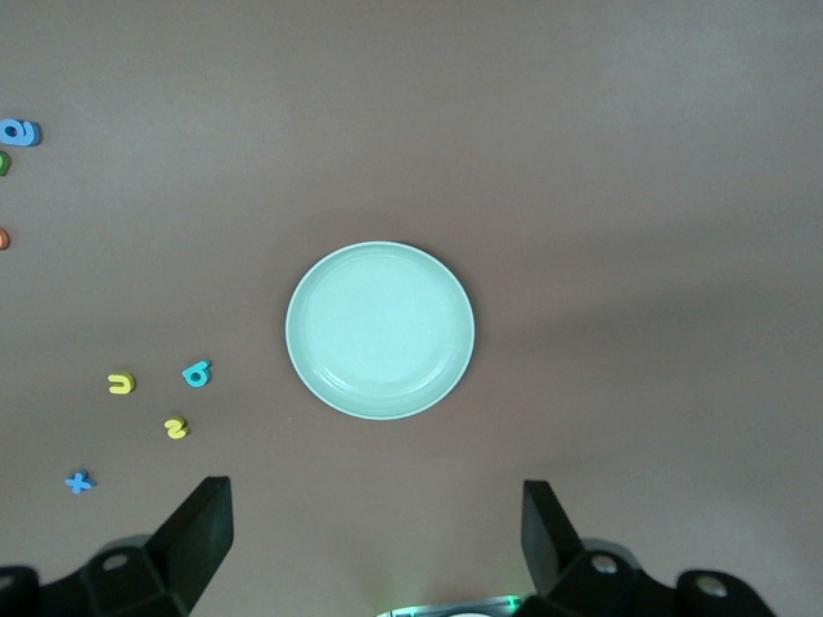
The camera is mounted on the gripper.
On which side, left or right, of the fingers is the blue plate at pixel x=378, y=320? Left
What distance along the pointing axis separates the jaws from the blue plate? 0.383m
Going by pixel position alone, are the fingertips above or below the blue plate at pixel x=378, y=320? Below
